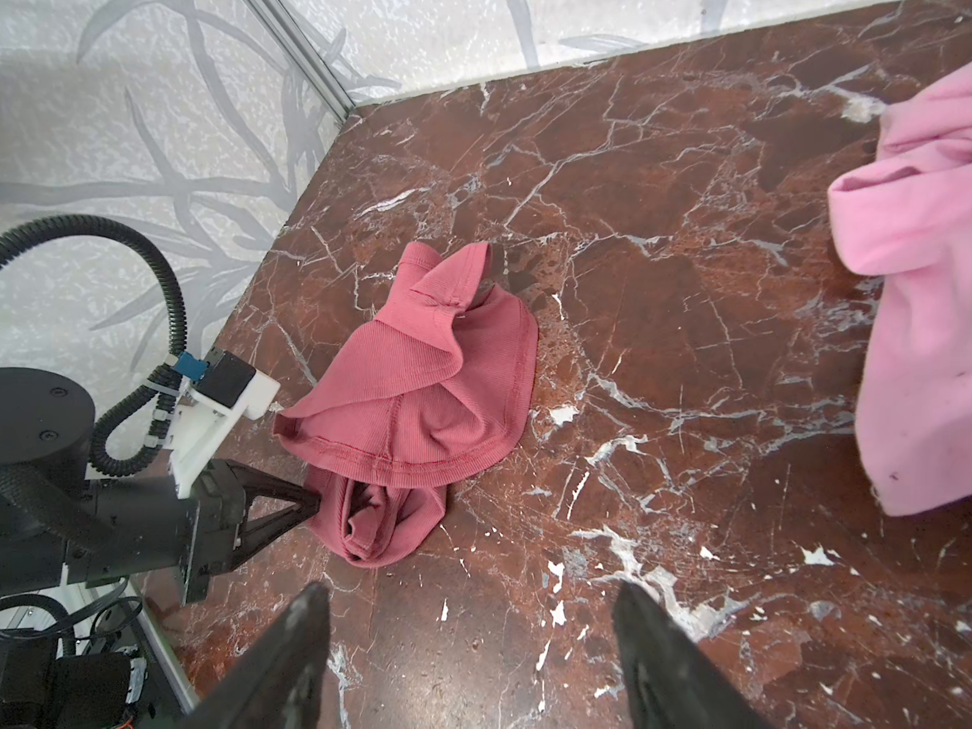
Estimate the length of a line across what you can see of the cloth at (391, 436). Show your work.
Actual size ≈ 25.0 cm
Endpoints: (317, 533), (504, 289)
Apparent size = √((504 - 317)² + (533 - 289)²) = 307 px
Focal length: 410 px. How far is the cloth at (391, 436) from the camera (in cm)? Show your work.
Distance = focal length · actual size / apparent size = 410 · 25.0 / 307 = 33.4 cm
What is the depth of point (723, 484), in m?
0.25
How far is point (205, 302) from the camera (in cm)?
67.3
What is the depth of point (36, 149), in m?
0.50
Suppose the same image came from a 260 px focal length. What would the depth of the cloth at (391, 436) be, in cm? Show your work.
Distance = focal length · actual size / apparent size = 260 · 25.0 / 307 = 21.2 cm
